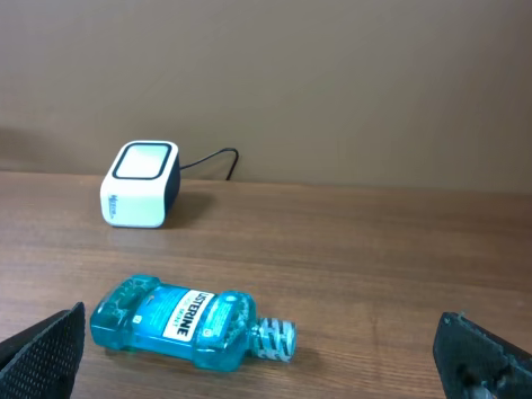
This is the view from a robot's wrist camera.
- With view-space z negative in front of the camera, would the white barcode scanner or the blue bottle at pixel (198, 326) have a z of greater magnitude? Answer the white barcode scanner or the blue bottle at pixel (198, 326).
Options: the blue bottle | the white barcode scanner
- the white barcode scanner
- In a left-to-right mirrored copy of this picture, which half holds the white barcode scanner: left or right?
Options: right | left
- right
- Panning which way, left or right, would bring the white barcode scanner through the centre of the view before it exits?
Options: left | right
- left
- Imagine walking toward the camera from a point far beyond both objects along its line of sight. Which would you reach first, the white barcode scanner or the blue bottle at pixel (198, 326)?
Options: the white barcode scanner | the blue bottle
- the white barcode scanner
